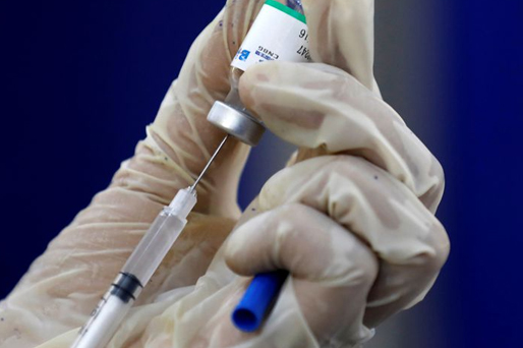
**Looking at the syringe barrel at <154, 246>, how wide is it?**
6 mm

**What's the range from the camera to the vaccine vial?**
243 mm

